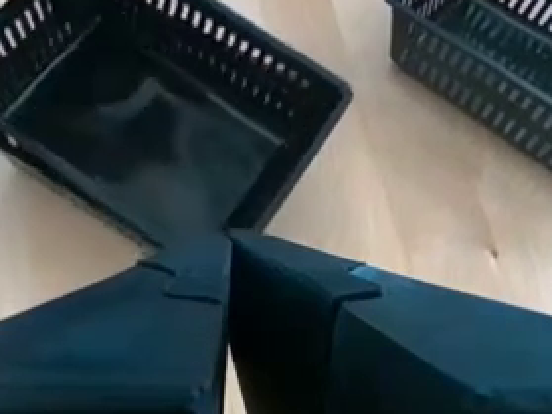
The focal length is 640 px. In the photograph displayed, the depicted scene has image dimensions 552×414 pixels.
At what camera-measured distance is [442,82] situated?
403mm

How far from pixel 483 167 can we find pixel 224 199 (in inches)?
6.41

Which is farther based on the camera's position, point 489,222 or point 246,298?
point 489,222

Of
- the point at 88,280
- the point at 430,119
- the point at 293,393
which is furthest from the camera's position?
the point at 430,119

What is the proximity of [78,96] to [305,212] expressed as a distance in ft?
0.485

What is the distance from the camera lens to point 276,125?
36.4cm

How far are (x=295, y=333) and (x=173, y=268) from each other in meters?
0.016

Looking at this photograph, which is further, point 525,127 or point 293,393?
point 525,127

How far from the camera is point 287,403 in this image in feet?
0.239

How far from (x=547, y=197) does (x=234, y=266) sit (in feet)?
1.164

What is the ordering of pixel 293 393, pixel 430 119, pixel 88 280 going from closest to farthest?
pixel 293 393, pixel 88 280, pixel 430 119

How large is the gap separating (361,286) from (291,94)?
0.277 meters

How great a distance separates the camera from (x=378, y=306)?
0.066 meters

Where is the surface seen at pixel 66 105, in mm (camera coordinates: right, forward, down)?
(-120, 352, -58)

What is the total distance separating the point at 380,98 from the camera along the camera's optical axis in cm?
42.8

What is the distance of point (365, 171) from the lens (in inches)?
15.78

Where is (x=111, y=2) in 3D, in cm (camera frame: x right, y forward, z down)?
(-9.4, 35.1, -11.7)

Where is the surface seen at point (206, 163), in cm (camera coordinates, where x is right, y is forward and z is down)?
(-4.0, 36.0, -2.5)

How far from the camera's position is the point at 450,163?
0.413 m

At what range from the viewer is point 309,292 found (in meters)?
0.074

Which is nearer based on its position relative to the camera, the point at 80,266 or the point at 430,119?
the point at 80,266

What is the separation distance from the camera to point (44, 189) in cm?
35.6

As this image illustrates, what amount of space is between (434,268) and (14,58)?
258 mm
